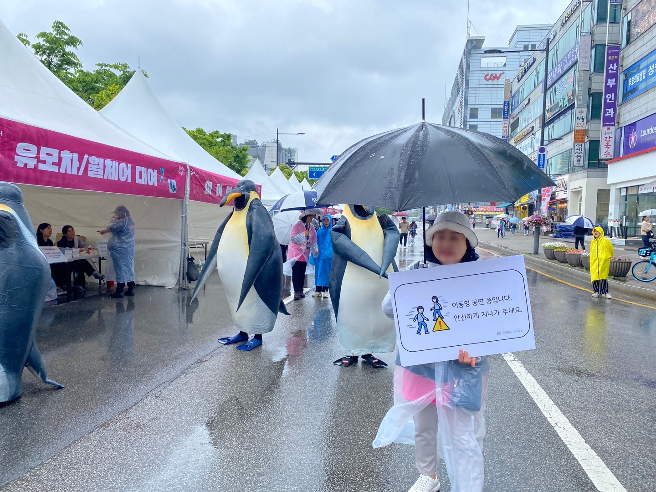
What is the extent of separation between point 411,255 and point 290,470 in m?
14.8

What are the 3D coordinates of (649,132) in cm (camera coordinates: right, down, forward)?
(1603, -564, 2223)

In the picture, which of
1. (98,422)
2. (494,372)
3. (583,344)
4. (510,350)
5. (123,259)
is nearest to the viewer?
(510,350)

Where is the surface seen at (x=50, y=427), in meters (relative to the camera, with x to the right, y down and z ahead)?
(-1.94, 1.27, 3.13)

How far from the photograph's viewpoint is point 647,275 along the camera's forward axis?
11.5 meters

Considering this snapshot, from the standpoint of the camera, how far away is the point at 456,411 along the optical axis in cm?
210

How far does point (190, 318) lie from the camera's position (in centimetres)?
648

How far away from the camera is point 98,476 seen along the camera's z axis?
8.42 feet

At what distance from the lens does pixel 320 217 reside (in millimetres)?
9992

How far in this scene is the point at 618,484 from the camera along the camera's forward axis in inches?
99.4

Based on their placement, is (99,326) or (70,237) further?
(70,237)

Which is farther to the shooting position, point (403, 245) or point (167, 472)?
point (403, 245)

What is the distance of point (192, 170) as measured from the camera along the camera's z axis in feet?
27.5

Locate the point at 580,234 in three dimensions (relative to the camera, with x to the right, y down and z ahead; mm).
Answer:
(9555, -439, 16891)

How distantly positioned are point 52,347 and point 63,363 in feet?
2.11

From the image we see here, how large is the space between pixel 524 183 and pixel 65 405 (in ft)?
11.9

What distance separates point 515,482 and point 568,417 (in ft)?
3.90

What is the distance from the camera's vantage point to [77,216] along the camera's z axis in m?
9.70

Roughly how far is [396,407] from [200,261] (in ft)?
33.9

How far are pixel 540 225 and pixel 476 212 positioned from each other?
55057mm

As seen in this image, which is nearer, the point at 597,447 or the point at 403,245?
the point at 597,447

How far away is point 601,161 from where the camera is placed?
101ft

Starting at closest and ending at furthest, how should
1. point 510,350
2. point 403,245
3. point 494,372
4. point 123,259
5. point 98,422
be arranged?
point 510,350, point 98,422, point 494,372, point 123,259, point 403,245
